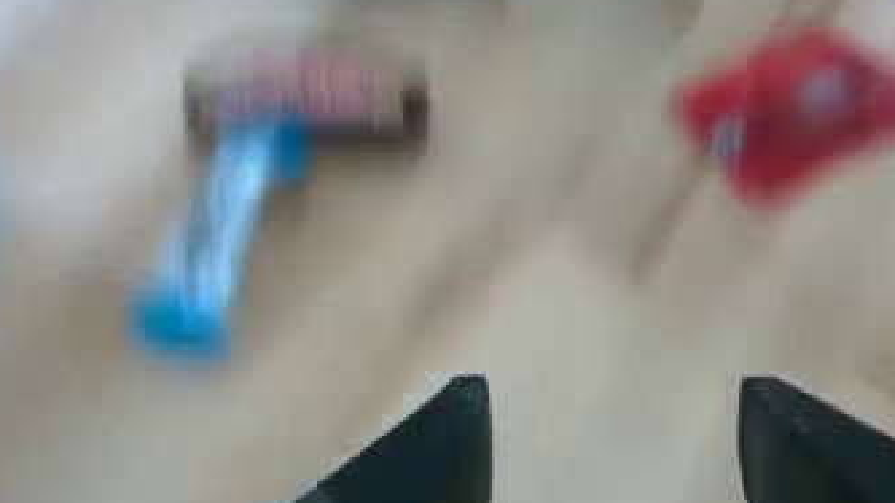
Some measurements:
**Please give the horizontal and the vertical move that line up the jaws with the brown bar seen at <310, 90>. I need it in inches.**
left: 3.8 inches / up: 0.2 inches

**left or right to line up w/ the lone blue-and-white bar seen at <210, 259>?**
left

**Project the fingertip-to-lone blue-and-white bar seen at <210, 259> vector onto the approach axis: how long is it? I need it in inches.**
7.1 inches

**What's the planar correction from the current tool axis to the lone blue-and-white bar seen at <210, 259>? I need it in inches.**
left: 4.8 inches / down: 1.8 inches

